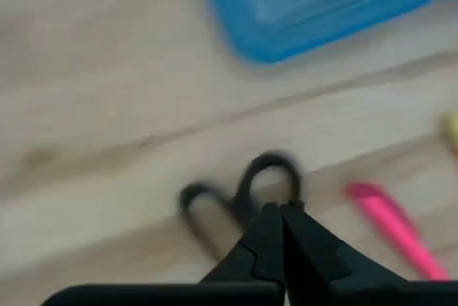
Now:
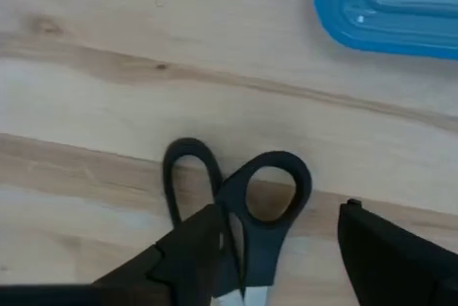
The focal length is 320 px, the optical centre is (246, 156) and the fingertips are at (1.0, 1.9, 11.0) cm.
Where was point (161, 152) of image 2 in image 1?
[174, 206]
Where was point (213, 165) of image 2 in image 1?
[220, 191]
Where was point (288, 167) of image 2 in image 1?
[276, 162]
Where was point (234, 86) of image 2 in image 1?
[207, 128]
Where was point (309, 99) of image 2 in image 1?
[268, 110]
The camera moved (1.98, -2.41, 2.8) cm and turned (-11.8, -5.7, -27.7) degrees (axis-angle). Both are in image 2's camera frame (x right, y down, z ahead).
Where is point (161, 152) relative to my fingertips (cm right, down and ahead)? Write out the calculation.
In image 1: (174, 206)
Lens distortion: small
With the camera's turn undone = (174, 206) rotated by (11.8, 5.7, 27.7) degrees = (207, 111)
Shift in x = 207 − 161 = 46 px
Pixels from centre = 207 − 246 = -39 px
Depth = (focal length × move right − pixels from centre × move ahead) / shift = (320 × 1.98 − (-39) × 2.8) / 46 = (633.6 − (-109.2)) / 46 = 742.8 / 46 = 16.1 cm
Right of the camera = (x − centre x) × depth / focal length = (161 − 246) × 16.1 / 320 = -4.3 cm
Down from the camera = (y − centre y) × depth / focal length = (152 − 156) × 16.1 / 320 = -0.2 cm
From the fingertips = (right, down, depth) − fingertips = (-4.3, -0.2, 16.1) − (1.0, 1.9, 11.0) = (-5.3, -2.1, 5.1) cm
Is that point where the fingertips would close? no
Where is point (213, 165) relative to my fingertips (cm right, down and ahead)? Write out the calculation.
In image 1: (220, 191)
Lens distortion: small
With the camera's turn undone = (220, 191) rotated by (11.8, 5.7, 27.7) degrees = (253, 119)
Shift in y = 119 − 165 = -46 px
Pixels from centre = 119 − 156 = -37 px
Depth = (focal length × move down − pixels from centre × move ahead) / shift = (320 × (-2.41) − (-37) × 2.8) / (-46) = (-771.2 − (-103.6)) / (-46) = -667.6 / (-46) = 14.5 cm
Right of the camera = (x − centre x) × depth / focal length = (213 − 246) × 14.5 / 320 = -1.5 cm
Down from the camera = (y − centre y) × depth / focal length = (165 − 156) × 14.5 / 320 = 0.4 cm
From the fingertips = (right, down, depth) − fingertips = (-1.5, 0.4, 14.5) − (1.0, 1.9, 11.0) = (-2.5, -1.5, 3.5) cm
Is that point where the fingertips would close? no
